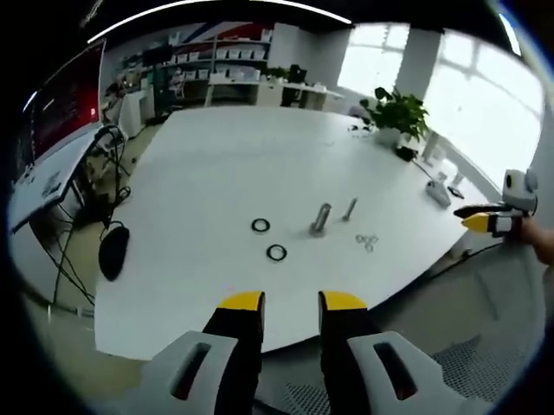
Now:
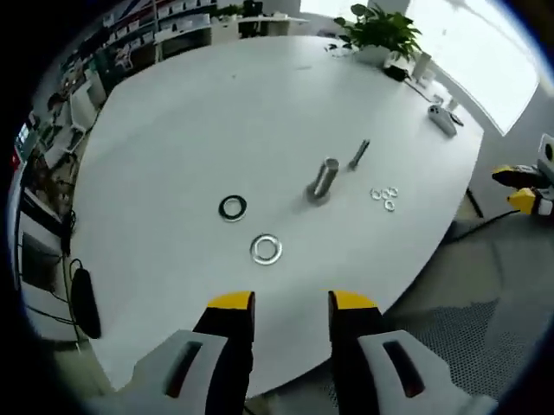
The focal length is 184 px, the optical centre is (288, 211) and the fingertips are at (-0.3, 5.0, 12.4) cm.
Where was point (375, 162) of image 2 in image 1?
[366, 219]
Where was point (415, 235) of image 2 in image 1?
[388, 271]
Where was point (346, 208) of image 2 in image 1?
[336, 243]
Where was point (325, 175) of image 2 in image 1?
[322, 215]
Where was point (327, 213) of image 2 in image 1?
[322, 243]
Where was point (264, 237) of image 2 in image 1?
[277, 247]
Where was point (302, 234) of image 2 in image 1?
[302, 251]
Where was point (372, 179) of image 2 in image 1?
[360, 228]
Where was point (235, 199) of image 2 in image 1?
[262, 221]
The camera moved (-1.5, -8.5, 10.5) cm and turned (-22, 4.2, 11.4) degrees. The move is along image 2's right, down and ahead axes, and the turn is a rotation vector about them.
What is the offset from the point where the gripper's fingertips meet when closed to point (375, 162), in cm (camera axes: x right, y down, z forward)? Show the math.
In image 1: (366, 219)
Lens distortion: too large to triangulate
Estimated depth: about 28.8 cm
Right of the camera: about 15.1 cm
Down from the camera: about -8.4 cm
Offset = (right, down, depth) - fingertips = (15.1, -8.4, 28.8) - (-0.3, 5.0, 12.4) = (15.4, -13.4, 16.4) cm
Between the fingers? no
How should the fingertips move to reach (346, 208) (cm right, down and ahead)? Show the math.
In image 1: (336, 243)
Lens distortion: small
Corrected for the turn = (336, 243) rotated by (22, -4.2, -11.4) degrees = (321, 163)
Disparity in y = 163 - 208 = -45 px
Pixels from centre = 163 - 211 = -48 px
Depth = (focal length * move down - pixels from centre * move ahead) / disparity = (184 * (-8.5) - (-48) * 10.5) / (-45) = (-1564 - (-504)) / (-45) = -1060 / (-45) = 23.6 cm
Right of the camera: about 7.7 cm
Down from the camera: about -0.3 cm
Offset = (right, down, depth) - fingertips = (7.7, -0.3, 23.6) - (-0.3, 5.0, 12.4) = (8.0, -5.3, 11.2) cm
Between the fingers? no
